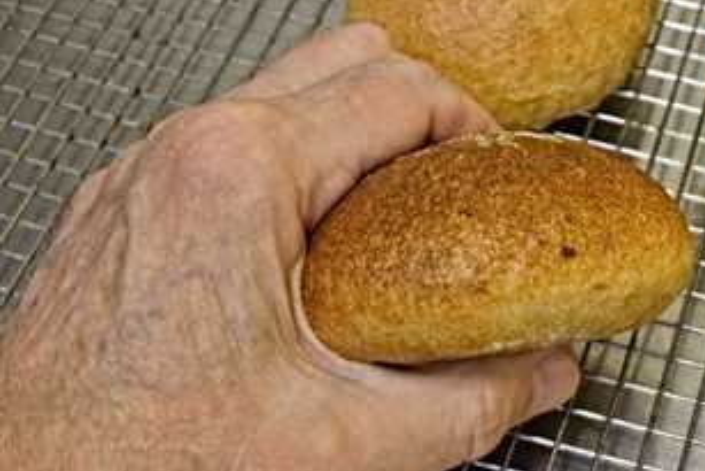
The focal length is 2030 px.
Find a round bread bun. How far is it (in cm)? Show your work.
Pixel: (494, 253)
Endpoints: (306, 276), (683, 226)
Span in pixels = sqrt((683 - 306)^2 + (276 - 226)^2) = 380 px
Physical span: about 9.8 cm
Distance = focal length * physical span / span in pixels = 2030 * 9.8 / 380 = 52.4 cm
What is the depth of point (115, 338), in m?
0.520
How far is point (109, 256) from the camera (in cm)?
53.7
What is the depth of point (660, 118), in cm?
70.1
